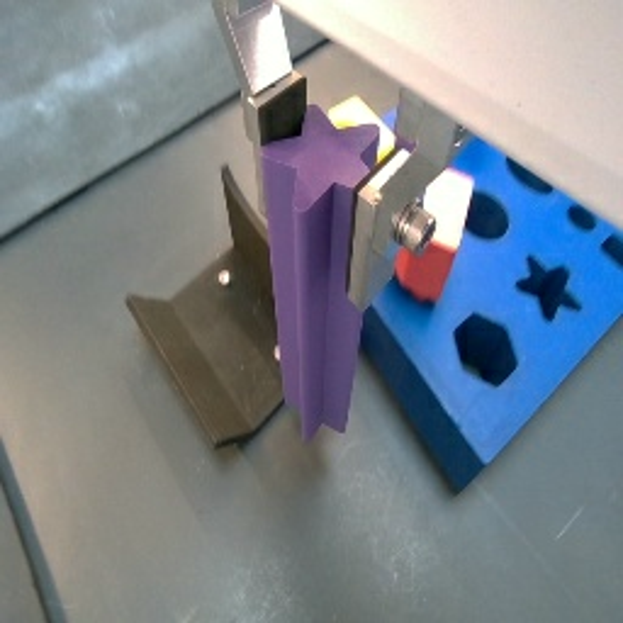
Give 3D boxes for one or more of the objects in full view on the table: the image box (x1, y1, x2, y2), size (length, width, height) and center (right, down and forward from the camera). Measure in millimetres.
- black metal bracket: [127, 168, 282, 445]; [116, 105, 56]; [-64, 5, 291] mm

